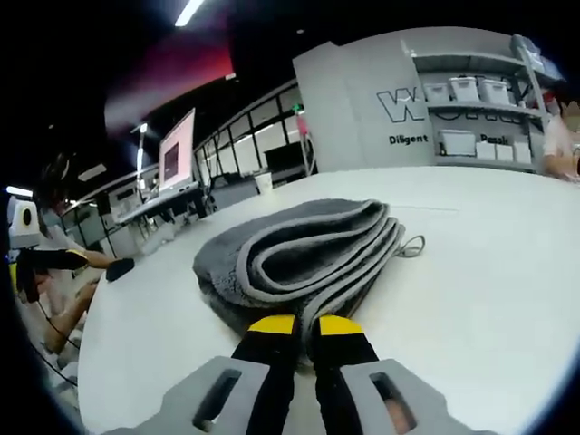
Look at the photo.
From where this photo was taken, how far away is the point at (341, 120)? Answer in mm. around 2422 mm
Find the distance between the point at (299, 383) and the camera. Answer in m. around 0.091 m
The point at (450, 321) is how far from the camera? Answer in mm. around 98 mm
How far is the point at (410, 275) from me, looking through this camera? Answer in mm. around 163 mm
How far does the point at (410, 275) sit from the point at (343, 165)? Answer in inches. around 108.3 in
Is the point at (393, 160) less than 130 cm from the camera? no
